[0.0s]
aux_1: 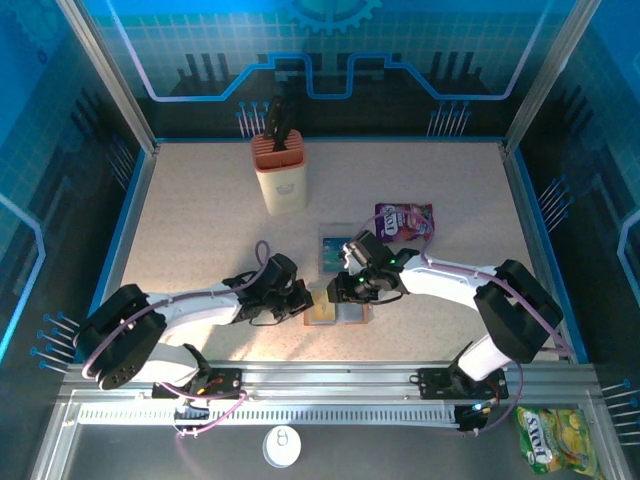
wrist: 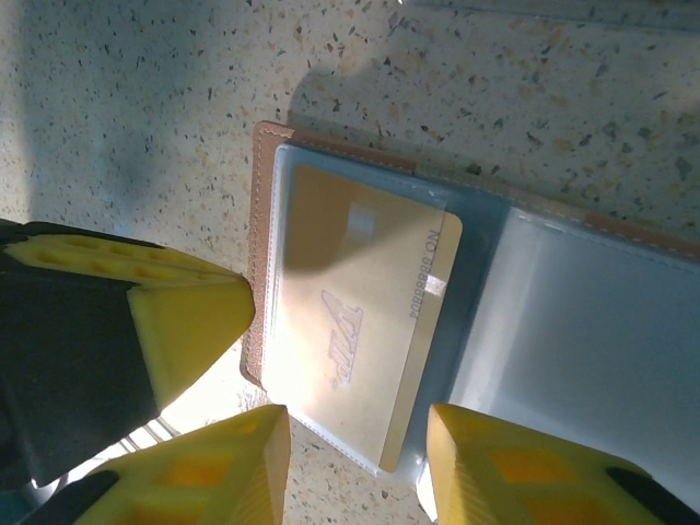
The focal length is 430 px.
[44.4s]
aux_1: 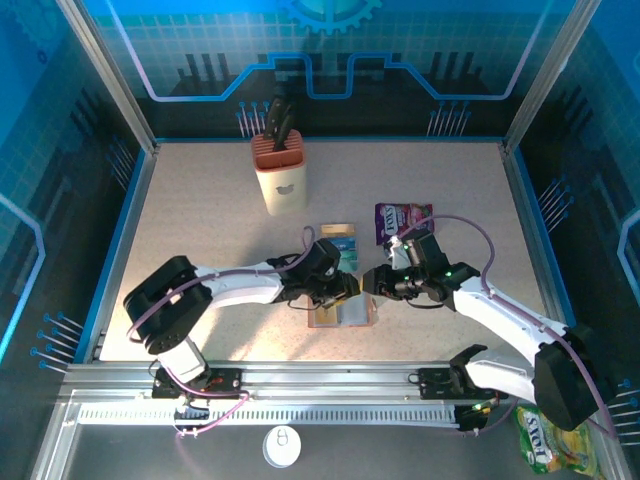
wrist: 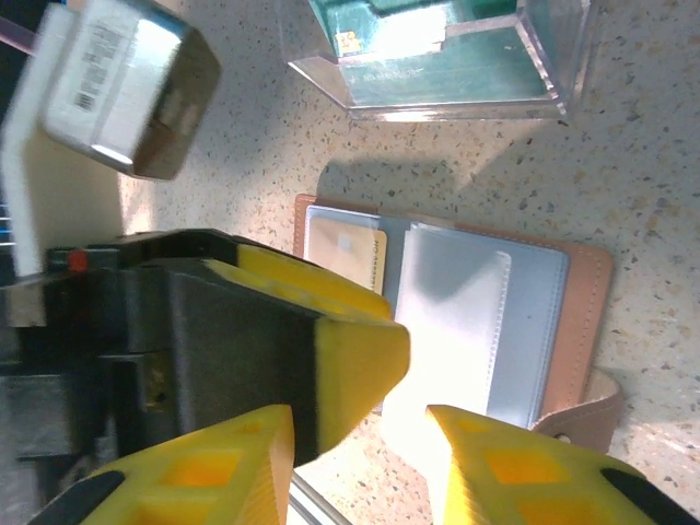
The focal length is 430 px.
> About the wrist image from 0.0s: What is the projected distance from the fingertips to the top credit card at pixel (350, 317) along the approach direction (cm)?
The top credit card at pixel (350, 317) is 3.9 centimetres ahead.
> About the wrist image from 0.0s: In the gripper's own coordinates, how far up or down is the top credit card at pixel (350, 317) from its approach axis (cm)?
Shift 0.3 centimetres up to line up.
